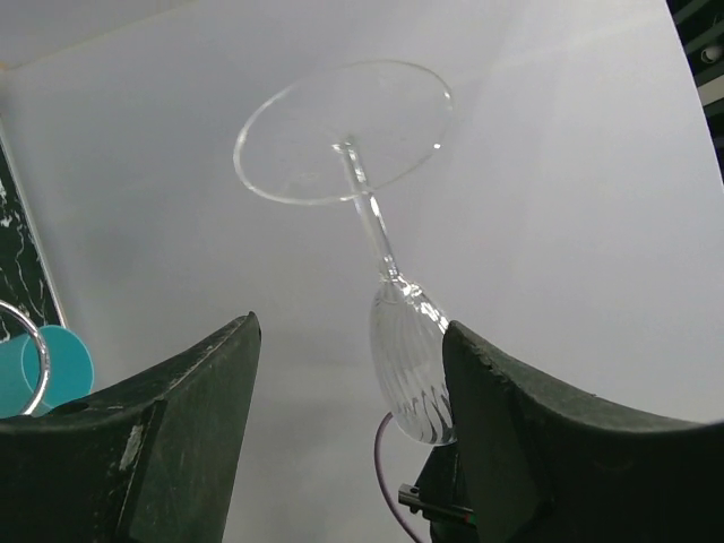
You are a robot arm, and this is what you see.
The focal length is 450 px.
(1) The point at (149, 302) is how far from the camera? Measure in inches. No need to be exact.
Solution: ~27 in
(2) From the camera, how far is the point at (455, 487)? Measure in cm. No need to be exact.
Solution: ~26 cm
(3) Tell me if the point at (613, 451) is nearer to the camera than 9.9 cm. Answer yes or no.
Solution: yes
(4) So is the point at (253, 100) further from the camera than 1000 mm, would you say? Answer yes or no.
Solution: no
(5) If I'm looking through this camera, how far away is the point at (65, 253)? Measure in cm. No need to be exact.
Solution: ~69 cm
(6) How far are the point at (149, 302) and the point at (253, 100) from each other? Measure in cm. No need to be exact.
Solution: ~35 cm
